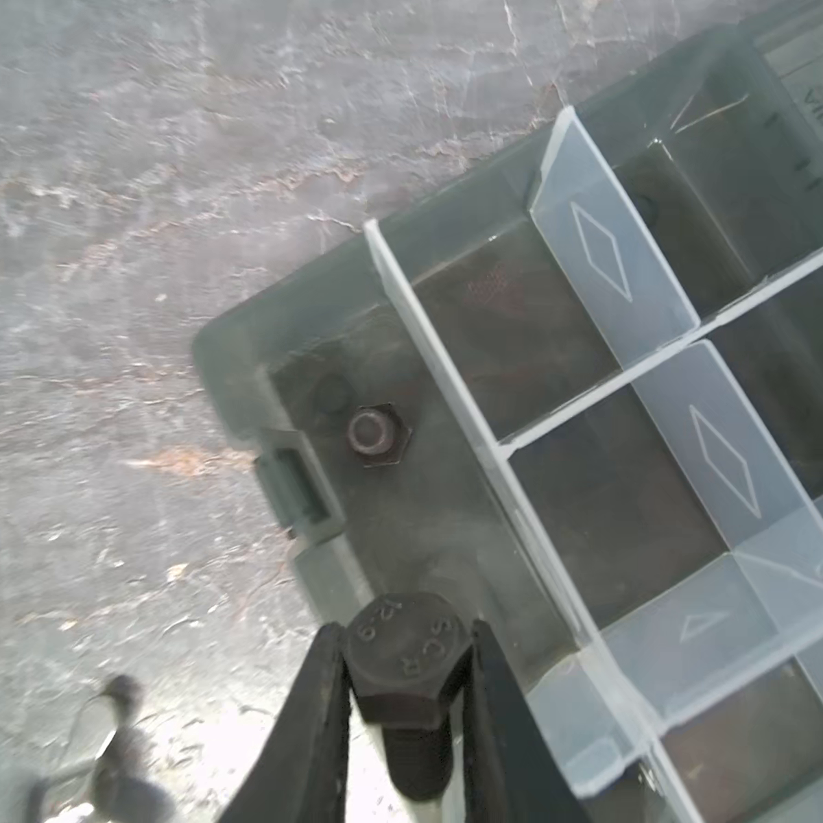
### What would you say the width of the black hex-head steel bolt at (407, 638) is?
That'd be about 0.017 m.

